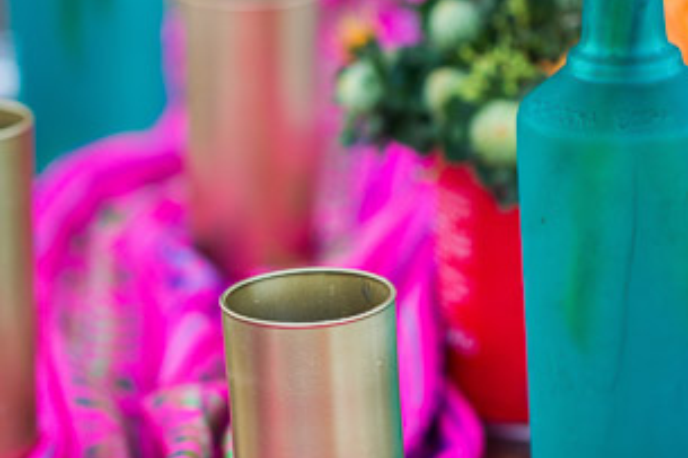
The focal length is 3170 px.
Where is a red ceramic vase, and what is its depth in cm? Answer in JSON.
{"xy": [481, 294], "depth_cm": 142.2}
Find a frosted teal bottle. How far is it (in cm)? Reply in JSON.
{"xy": [634, 271], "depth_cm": 116.5}
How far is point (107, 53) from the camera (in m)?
1.839
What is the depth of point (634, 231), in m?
1.163
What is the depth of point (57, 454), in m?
1.369
